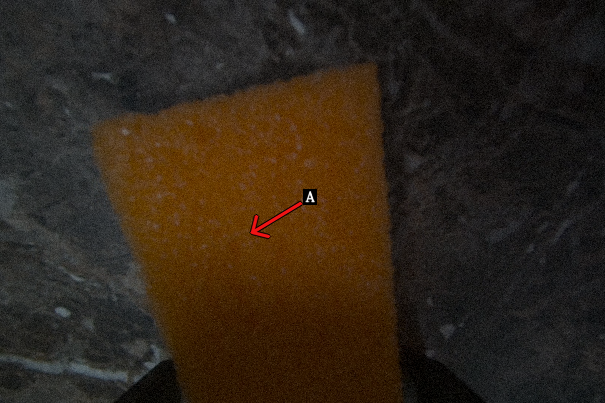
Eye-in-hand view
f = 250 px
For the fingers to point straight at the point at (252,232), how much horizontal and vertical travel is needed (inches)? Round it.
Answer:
1 left / 2 up
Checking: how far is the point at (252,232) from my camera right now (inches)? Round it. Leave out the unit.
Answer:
3
